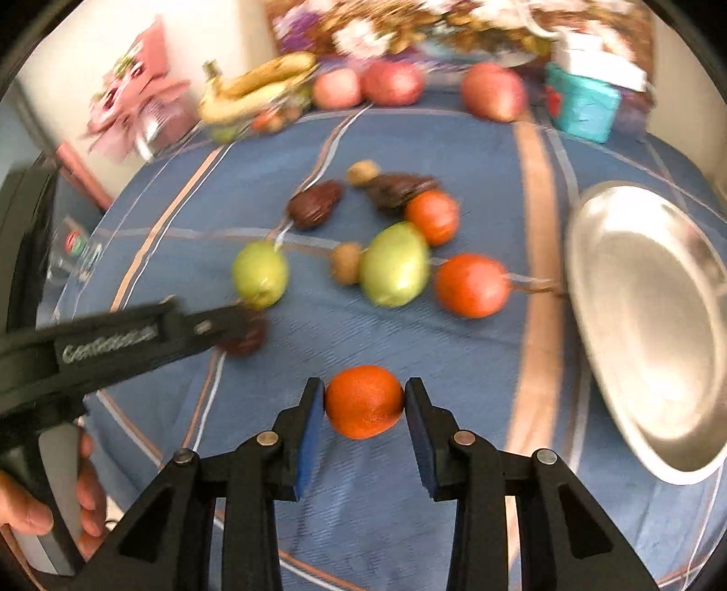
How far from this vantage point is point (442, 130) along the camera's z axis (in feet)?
0.80

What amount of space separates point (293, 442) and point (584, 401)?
0.15 metres

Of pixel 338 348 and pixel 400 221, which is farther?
pixel 400 221

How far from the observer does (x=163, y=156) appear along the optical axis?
46.8 centimetres

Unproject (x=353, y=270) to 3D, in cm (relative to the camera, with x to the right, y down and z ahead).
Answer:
(-0.6, -1.5, 16.9)

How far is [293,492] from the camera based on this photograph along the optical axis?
5.7 centimetres

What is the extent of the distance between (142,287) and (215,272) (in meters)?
0.12

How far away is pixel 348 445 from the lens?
13.4 cm

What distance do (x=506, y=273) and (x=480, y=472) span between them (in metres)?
0.14

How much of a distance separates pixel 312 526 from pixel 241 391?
96 millimetres

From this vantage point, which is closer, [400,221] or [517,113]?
[400,221]

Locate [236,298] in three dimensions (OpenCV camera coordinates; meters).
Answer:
(-0.097, 0.001, 0.200)

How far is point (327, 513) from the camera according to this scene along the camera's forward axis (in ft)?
0.38

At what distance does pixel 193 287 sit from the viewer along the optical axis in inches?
8.60

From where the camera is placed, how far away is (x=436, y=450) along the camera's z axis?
0.07 meters

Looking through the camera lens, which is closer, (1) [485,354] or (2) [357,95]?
(1) [485,354]

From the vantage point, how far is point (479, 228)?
0.594 feet

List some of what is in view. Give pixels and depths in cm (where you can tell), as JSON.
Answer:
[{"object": "firm round orange tangerine", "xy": [364, 401], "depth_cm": 10.1}, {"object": "steel plate", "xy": [647, 319]}]
